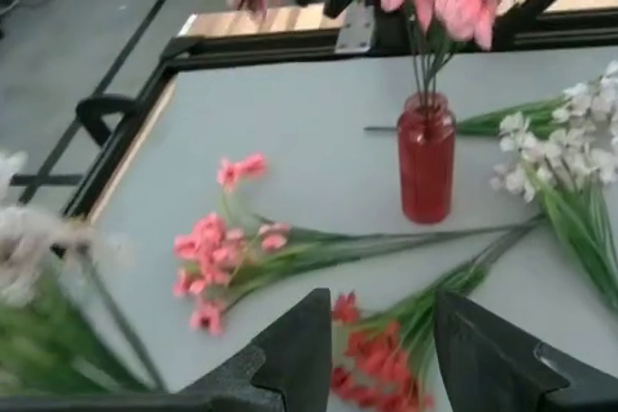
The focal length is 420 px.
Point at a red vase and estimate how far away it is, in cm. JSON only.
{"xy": [426, 117], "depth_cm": 35.1}
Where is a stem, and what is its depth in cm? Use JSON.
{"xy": [119, 321], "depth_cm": 42.2}
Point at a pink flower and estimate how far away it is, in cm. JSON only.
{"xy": [275, 240], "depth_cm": 44.1}
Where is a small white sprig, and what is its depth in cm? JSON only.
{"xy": [562, 160], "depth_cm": 42.0}
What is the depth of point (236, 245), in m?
0.445
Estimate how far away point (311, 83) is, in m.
0.602
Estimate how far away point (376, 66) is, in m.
0.600
